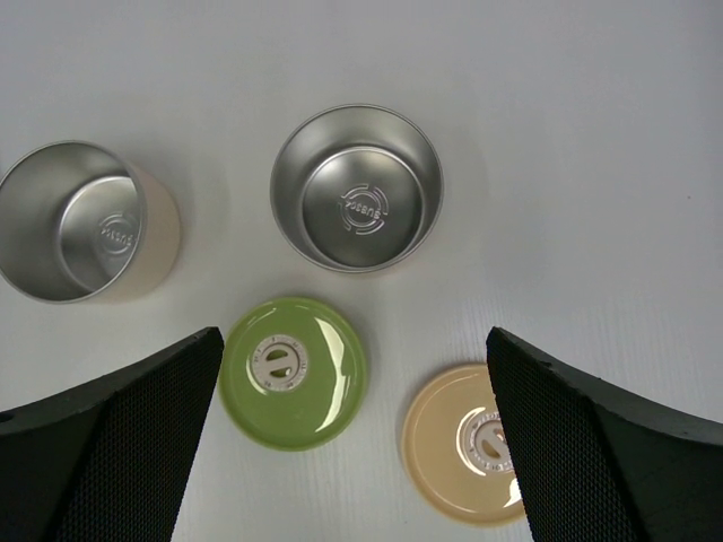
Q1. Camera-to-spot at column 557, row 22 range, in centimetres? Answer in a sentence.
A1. The depth of the spot at column 557, row 22 is 35.8 cm.

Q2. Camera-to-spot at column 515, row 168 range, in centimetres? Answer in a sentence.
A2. The depth of the spot at column 515, row 168 is 34.8 cm.

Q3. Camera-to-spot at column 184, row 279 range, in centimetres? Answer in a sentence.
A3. The depth of the spot at column 184, row 279 is 35.7 cm.

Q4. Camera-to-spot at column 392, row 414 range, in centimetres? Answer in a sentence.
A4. The depth of the spot at column 392, row 414 is 33.6 cm.

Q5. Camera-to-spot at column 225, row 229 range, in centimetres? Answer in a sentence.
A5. The depth of the spot at column 225, row 229 is 35.9 cm.

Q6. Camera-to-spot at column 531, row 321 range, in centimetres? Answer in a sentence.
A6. The depth of the spot at column 531, row 321 is 33.6 cm.

